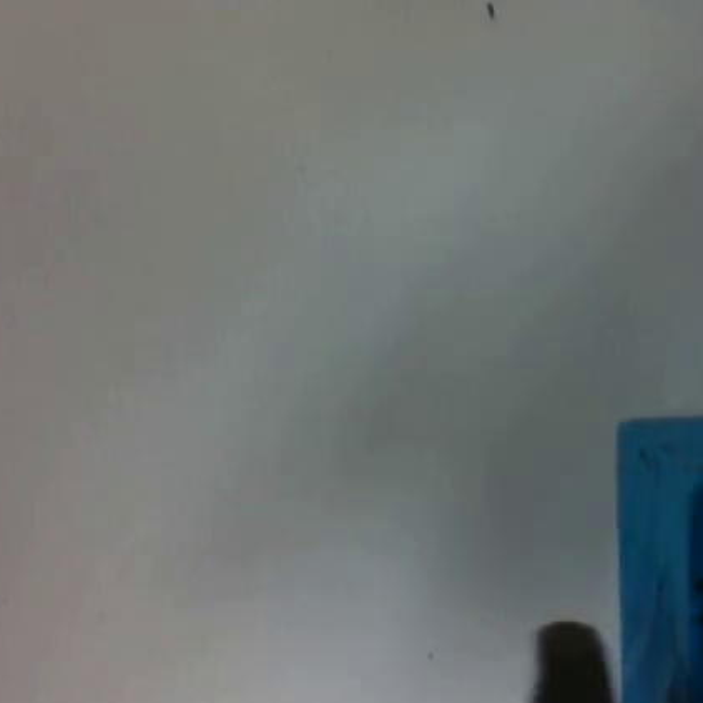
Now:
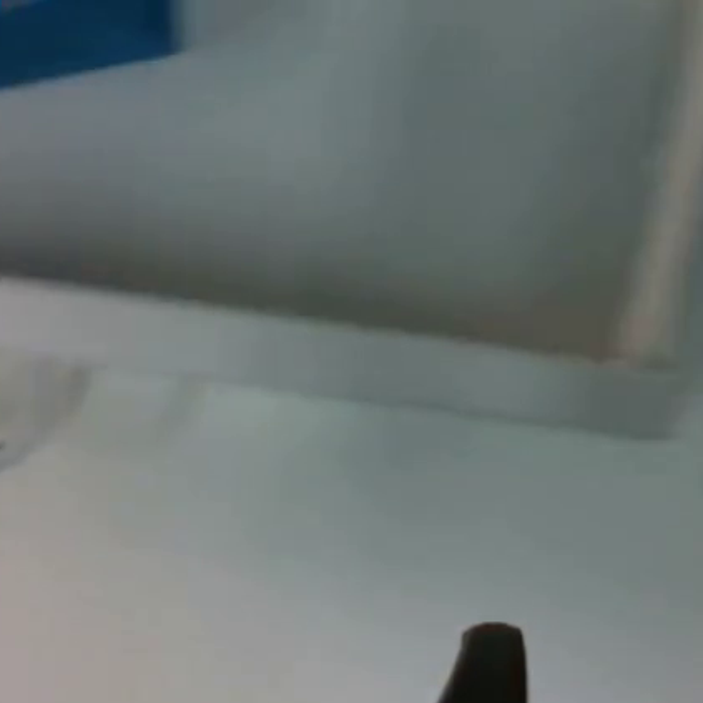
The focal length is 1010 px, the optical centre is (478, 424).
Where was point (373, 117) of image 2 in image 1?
out of view
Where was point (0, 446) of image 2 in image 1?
out of view
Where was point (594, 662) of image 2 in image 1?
out of view
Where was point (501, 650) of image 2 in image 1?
on the gripper
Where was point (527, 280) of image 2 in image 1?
out of view
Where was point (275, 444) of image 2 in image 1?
out of view
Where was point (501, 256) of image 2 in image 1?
out of view
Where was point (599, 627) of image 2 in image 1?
out of view
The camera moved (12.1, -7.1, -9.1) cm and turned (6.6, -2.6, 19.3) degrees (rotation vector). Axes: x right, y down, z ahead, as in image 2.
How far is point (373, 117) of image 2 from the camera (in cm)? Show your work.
Match in image 1: out of view, so can't triangulate
Depth by eye ≈ 24.1 cm
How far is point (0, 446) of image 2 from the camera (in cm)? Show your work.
Match in image 1: out of view, so can't triangulate
Depth by eye ≈ 24.2 cm
